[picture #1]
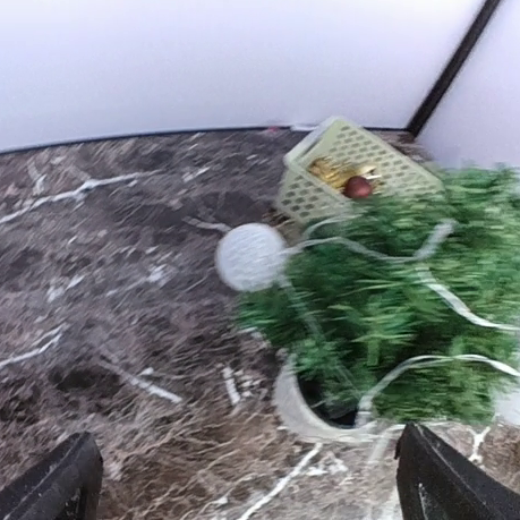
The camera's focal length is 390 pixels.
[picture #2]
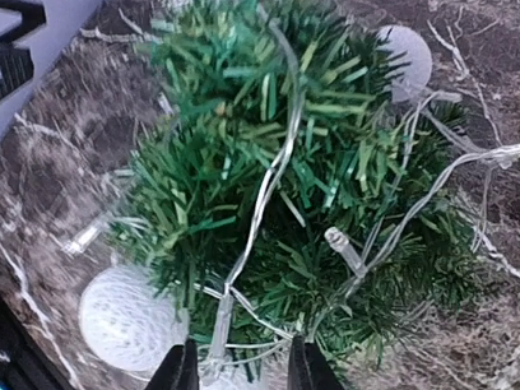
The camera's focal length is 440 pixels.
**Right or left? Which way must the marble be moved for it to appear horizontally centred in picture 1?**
right

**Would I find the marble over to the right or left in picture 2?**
right

